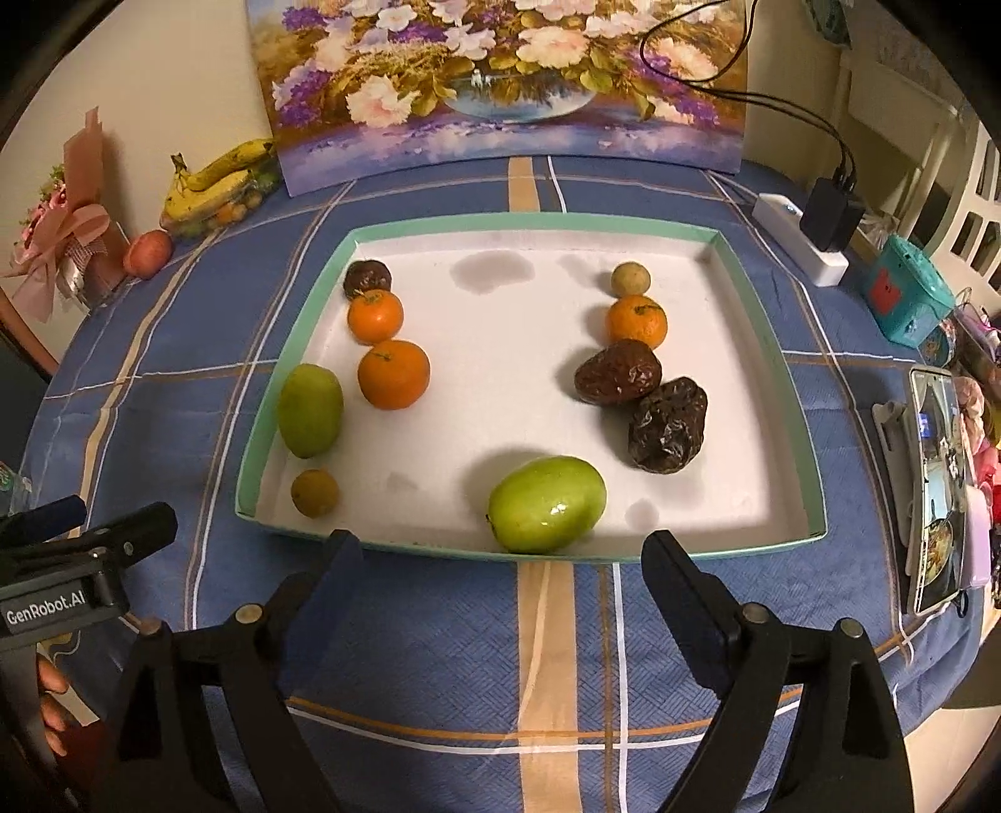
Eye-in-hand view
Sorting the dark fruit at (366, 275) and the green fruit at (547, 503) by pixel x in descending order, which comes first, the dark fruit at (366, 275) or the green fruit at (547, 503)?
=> the green fruit
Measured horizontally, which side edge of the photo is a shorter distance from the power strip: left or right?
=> right
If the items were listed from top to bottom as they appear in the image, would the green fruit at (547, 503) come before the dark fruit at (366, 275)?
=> no
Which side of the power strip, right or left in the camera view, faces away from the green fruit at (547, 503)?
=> right
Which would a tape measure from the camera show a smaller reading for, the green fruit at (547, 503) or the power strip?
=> the green fruit
